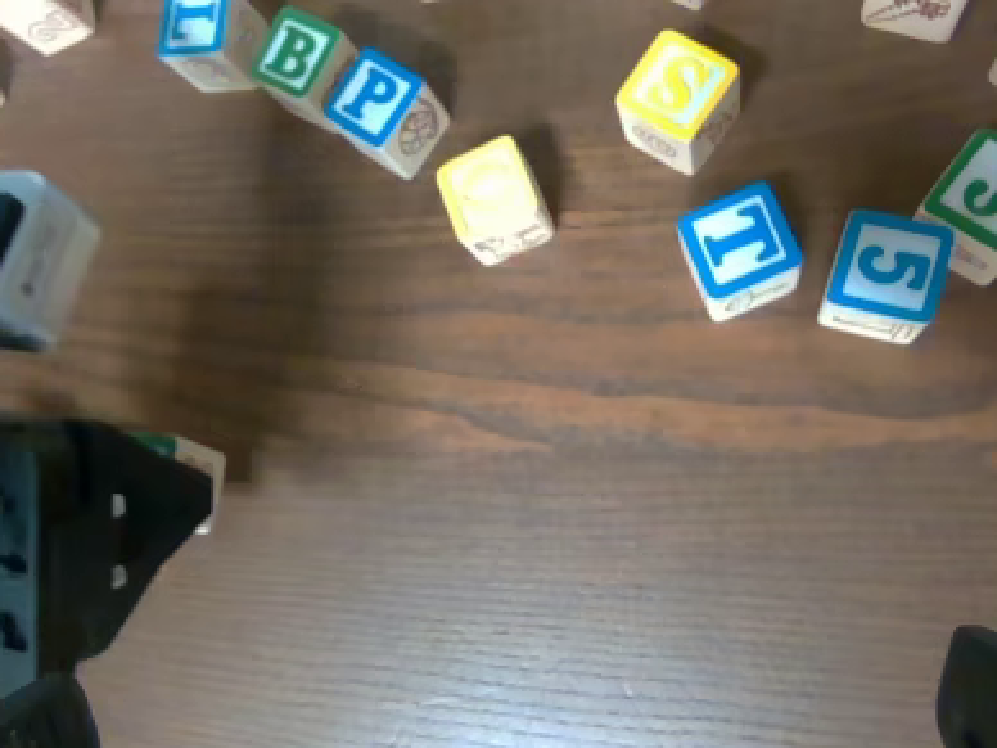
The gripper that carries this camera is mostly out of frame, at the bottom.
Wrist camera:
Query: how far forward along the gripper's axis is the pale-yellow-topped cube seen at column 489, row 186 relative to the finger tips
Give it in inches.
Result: 8.6 in.
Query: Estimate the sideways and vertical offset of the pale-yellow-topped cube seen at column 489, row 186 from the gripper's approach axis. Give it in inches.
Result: Go 0.1 in left and 1.0 in up.
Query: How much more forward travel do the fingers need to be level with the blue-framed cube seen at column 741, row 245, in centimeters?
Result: 18.6 cm from the fingertips.
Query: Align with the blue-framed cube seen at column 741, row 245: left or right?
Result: Right, as far as I can tell.
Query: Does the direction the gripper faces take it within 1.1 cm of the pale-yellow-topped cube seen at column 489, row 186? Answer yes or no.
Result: no
